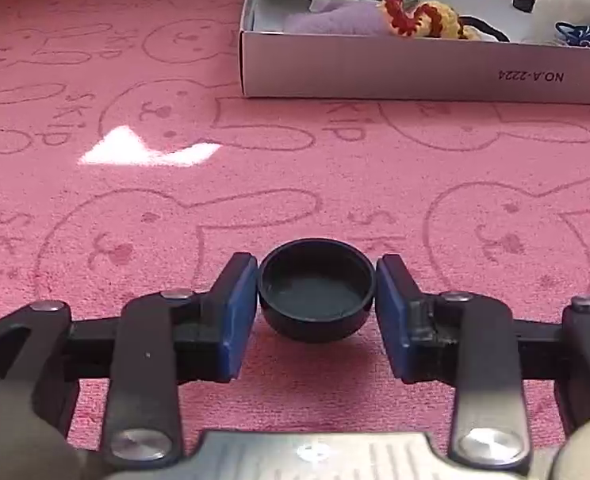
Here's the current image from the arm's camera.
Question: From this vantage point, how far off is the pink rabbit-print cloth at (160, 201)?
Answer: I'd estimate 22.9 centimeters.

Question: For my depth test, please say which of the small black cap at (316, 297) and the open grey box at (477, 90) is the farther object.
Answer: My answer is the open grey box.

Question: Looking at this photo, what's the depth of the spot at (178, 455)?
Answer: It's 6.5 centimeters away.

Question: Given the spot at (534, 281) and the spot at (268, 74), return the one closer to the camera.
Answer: Going with the spot at (534, 281).

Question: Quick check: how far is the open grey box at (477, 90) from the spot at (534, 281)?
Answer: Looks like 13.1 centimeters.

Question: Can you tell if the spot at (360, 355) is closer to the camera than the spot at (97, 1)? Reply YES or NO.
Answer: YES

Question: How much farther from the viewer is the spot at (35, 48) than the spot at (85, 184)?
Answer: 12.4 centimeters more distance.

